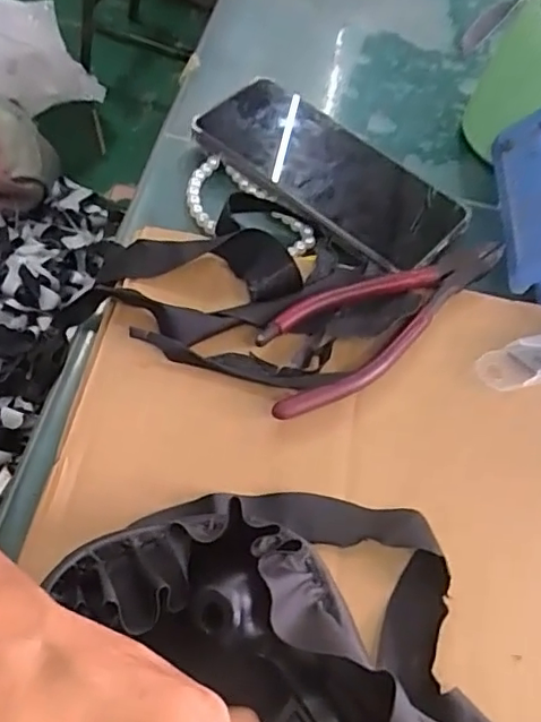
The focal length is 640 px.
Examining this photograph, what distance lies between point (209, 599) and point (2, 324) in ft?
3.201

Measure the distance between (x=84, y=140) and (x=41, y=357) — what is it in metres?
0.742

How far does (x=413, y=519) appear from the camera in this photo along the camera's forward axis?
10.95 inches

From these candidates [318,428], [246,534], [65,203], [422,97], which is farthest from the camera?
[65,203]

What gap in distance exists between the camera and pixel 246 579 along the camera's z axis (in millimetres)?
203

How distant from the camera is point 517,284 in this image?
14.48 inches

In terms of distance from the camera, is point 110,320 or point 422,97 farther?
point 422,97

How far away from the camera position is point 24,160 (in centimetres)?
127.9

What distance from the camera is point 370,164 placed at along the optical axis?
425 mm

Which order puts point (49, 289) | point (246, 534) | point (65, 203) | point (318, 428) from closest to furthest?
point (246, 534) < point (318, 428) < point (49, 289) < point (65, 203)

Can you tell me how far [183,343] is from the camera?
309 millimetres

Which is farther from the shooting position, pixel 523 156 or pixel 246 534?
pixel 523 156

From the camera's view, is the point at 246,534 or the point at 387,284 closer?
the point at 246,534

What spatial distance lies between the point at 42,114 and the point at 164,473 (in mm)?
1485

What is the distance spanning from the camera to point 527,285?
1.197ft

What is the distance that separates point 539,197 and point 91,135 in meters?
1.422

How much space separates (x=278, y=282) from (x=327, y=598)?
16.6cm

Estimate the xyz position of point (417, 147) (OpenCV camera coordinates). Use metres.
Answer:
(0.095, -0.139, 0.463)

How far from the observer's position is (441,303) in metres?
0.357

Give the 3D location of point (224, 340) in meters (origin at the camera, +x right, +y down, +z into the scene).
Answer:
(-0.024, -0.009, 0.323)

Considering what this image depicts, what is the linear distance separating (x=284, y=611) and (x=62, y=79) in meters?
1.503

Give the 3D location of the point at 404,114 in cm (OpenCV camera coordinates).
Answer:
(8.9, -16.6, 47.8)

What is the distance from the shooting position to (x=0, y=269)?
44.67 inches
